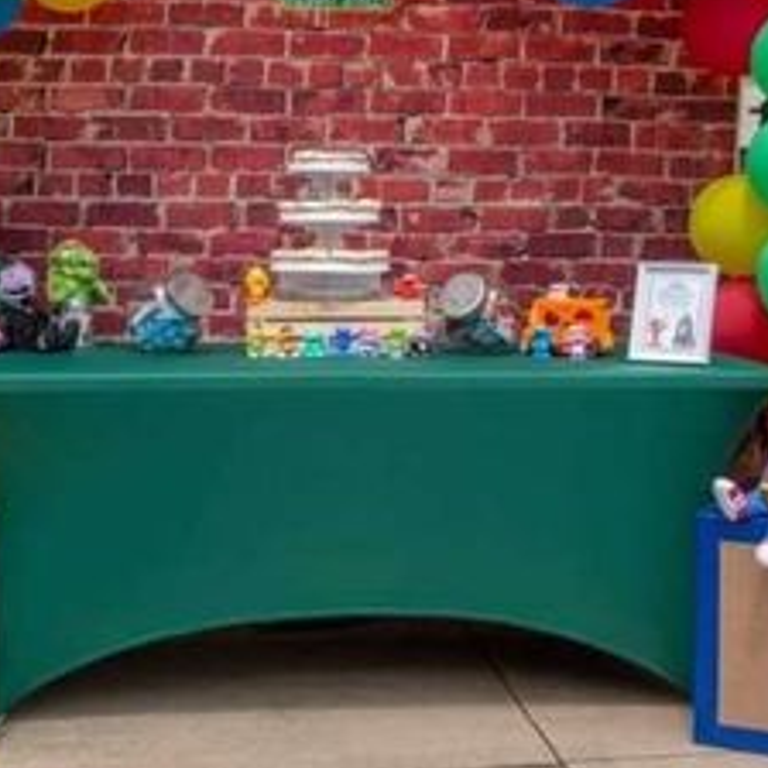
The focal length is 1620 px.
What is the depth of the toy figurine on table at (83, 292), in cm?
400.8
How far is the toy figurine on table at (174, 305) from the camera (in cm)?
395.1
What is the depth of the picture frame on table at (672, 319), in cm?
386.1
